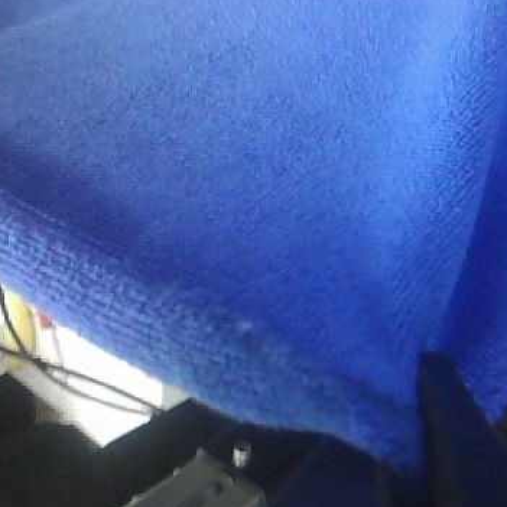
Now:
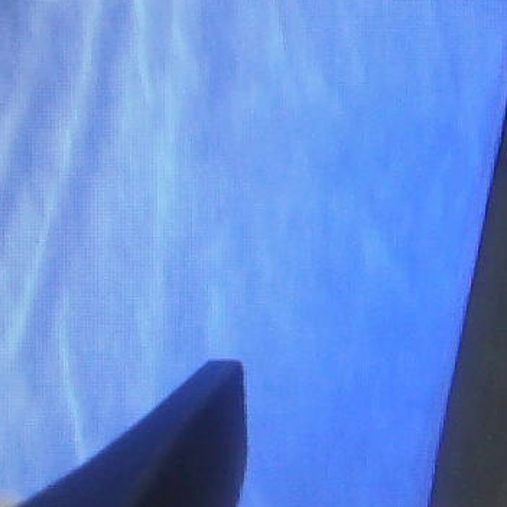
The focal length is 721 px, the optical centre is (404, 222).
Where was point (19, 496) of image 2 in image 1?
[284, 41]
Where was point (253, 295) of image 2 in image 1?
out of view
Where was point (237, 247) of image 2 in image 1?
out of view
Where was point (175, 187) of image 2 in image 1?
out of view
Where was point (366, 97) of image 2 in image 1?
out of view
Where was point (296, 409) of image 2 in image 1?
out of view
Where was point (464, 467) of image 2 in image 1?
out of view
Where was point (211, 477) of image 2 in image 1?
on the gripper
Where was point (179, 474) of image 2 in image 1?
on the gripper
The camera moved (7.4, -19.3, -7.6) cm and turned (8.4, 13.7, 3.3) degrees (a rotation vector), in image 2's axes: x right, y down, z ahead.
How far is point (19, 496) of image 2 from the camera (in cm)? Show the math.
In image 1: (284, 41)
Lens distortion: small
With the camera's turn undone = (284, 41) rotated by (-8.4, -13.7, -3.3) degrees = (93, 154)
Parallax in y = 154 − 496 = -342 px
Pixels from centre = 154 − 222 = -68 px
Depth = (focal length × move down − pixels from centre × move ahead) ÷ parallax = (721 × (-19.3) − (-68) × (-7.6)) ÷ (-342) = (-13915.3 − 516.8) ÷ (-342) = -14432.1 ÷ (-342) = 42.2 cm
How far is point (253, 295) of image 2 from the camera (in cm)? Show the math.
In image 1: out of view, so can't triangulate
Depth ≈ 35.8 cm
